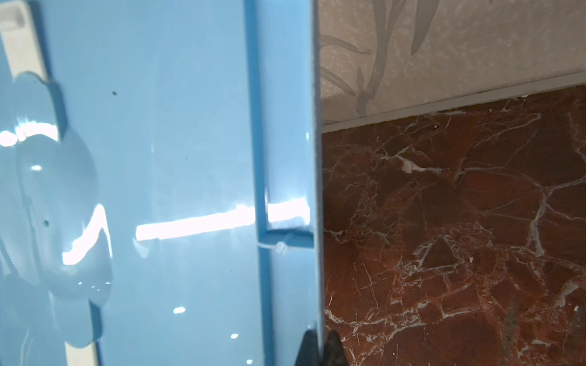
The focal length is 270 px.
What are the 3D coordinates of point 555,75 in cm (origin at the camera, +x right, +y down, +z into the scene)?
(39.9, -15.3, 37.8)

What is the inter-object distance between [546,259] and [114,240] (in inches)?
15.92

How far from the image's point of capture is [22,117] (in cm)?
13.9

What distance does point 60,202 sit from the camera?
0.467ft

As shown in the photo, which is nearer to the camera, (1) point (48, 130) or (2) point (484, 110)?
(1) point (48, 130)

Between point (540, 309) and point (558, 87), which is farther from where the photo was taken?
point (558, 87)

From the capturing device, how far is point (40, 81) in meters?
0.130

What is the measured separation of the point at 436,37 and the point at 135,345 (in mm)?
481

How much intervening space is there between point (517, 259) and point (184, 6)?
39.2 centimetres

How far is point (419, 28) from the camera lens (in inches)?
15.48

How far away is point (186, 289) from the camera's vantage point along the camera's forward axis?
0.123m

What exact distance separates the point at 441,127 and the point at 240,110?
432mm

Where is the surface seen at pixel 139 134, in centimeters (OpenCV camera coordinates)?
(-6.3, -1.9, 11.9)

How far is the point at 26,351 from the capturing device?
0.574 ft

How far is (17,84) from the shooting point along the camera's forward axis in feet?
0.446

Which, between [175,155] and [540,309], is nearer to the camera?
[175,155]

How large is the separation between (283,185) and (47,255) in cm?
13.9

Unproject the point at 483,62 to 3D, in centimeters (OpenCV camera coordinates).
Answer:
(29.9, -17.7, 40.1)

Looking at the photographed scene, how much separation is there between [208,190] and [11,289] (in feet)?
0.485

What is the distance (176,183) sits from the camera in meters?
0.115

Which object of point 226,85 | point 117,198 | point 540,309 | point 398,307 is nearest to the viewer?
point 226,85

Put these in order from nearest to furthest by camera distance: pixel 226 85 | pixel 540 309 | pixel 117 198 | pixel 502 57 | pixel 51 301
pixel 226 85
pixel 117 198
pixel 51 301
pixel 540 309
pixel 502 57

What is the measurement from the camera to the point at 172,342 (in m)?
0.131
